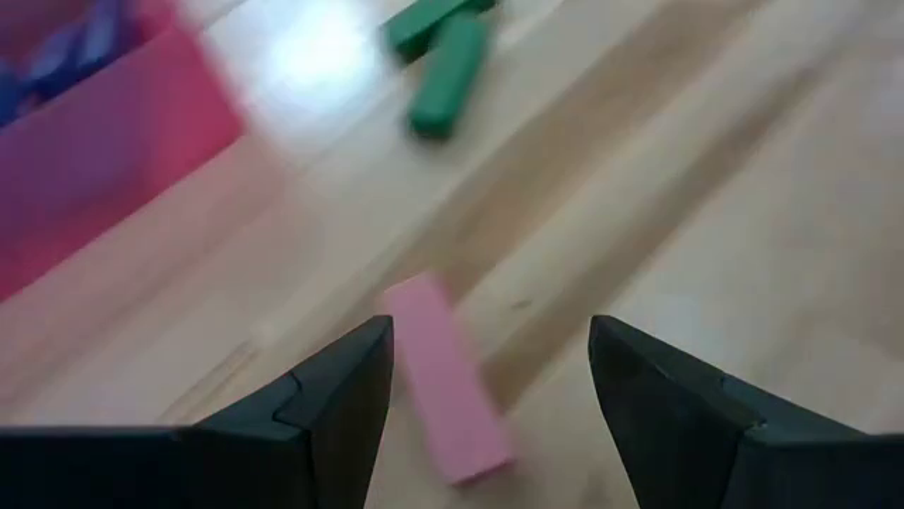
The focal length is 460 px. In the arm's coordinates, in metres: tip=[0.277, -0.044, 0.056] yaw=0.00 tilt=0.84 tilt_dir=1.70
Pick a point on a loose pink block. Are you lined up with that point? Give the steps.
Loose pink block: at (445, 381)
Spot straight below the gripper: (510, 396)
Gap right in the picture ≈ -0.023 m
Gap up in the picture ≈ 0.004 m
Picture right, in the arm's axes = (cos(yaw), sin(yaw)) = (cos(0.00), sin(0.00)) = (1.000, 0.000)
Picture up, in the arm's axes = (-sin(yaw), cos(yaw)) = (0.000, 1.000)
Move = gap right × picture right + gap up × picture up = -0.023 × (1.000, 0.000) + 0.004 × (0.000, 1.000) = (-0.023, 0.004) m
Target = tip + move = (0.277, -0.044) + (-0.023, 0.004) = (0.254, -0.040) m
Length of the move = √((-0.023)² + 0.004²) = 0.023 m
Lined up (within 0.02 m)? 0.023 ≥ 0.02, so no
